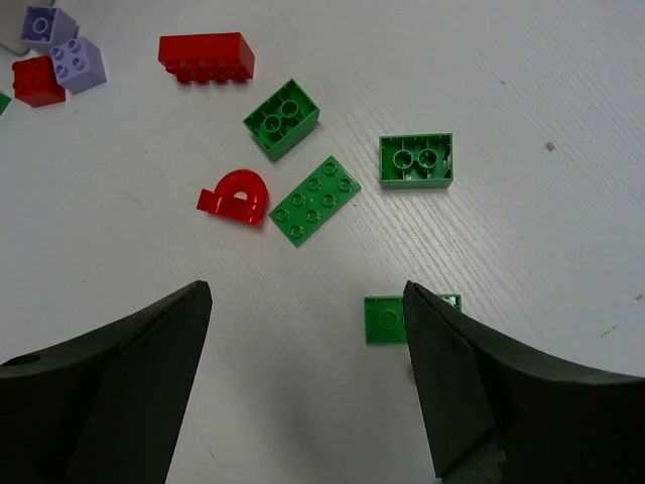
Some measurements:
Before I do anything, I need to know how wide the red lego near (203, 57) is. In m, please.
around 0.036 m

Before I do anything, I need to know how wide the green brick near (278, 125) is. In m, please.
around 0.048 m

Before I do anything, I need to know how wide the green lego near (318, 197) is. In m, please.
around 0.032 m

